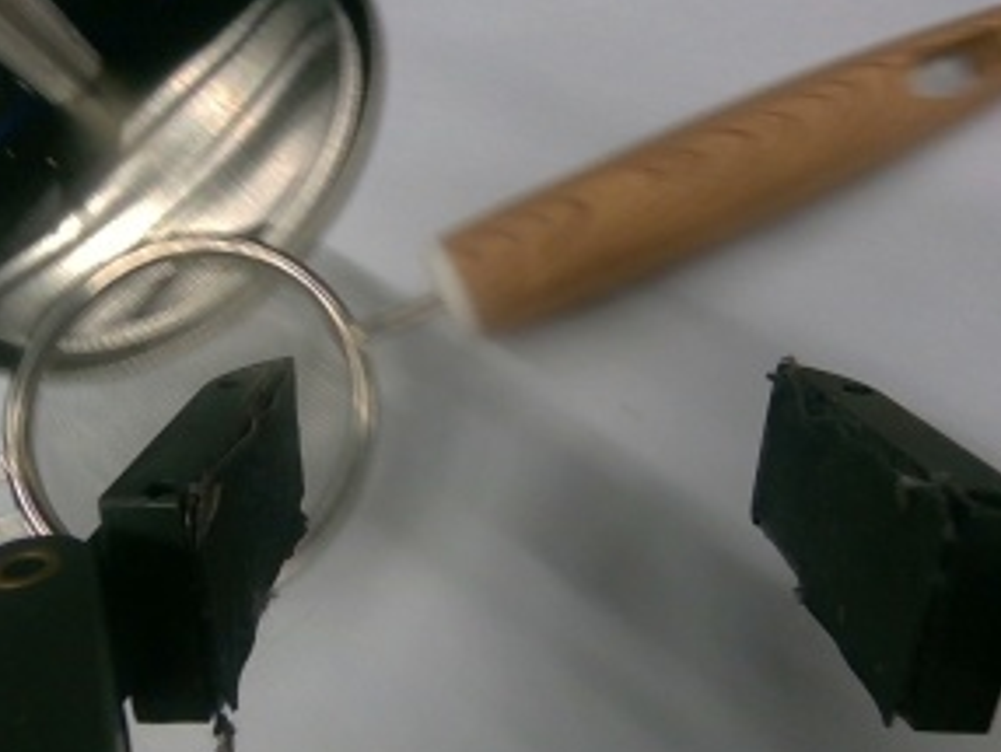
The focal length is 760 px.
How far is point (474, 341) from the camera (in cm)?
16.1
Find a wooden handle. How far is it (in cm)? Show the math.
Position in the image: (736, 159)
Opposite edges: (718, 110), (769, 222)
Apparent size = √((769 − 718)² + (222 − 110)²) = 123 px
Real size ≈ 2.3 cm
Depth = focal length × real size / apparent size = 760 × 2.3 / 123 = 14.2 cm
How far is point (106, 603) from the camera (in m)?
0.070
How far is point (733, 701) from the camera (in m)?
0.130
